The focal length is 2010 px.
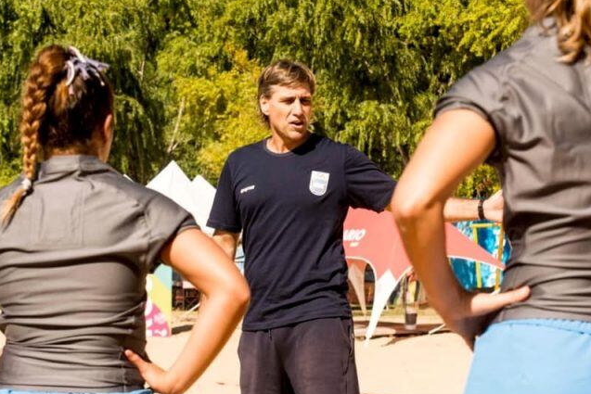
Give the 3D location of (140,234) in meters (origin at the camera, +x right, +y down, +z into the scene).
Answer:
(-0.38, 0.09, 4.98)

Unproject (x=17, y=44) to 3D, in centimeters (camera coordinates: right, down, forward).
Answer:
(-628, -345, 4537)

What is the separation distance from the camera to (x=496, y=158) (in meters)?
4.21

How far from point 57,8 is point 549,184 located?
43.0 metres

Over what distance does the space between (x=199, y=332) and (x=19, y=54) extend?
4128 cm

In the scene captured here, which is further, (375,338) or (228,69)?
(228,69)

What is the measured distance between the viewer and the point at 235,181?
9.39 meters

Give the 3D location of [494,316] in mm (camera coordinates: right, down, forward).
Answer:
(421, 252, 4243)

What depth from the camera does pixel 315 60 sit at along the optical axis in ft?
133

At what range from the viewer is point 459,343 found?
2897 cm

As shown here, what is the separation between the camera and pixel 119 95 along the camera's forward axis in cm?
4691

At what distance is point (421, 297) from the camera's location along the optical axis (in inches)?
1820

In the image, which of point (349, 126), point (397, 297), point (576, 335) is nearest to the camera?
point (576, 335)

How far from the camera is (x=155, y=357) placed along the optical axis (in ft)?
86.5

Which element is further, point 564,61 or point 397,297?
point 397,297

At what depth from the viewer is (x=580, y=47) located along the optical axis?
4.11 metres

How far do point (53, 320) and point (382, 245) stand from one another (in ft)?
81.1

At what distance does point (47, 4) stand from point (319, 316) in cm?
3823

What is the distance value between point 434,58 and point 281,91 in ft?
109

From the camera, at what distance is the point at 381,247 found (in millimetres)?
29533

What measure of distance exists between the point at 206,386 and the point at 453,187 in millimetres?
16248

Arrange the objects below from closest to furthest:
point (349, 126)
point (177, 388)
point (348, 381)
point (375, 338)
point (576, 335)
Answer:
point (576, 335) < point (177, 388) < point (348, 381) < point (375, 338) < point (349, 126)

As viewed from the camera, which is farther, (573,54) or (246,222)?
(246,222)
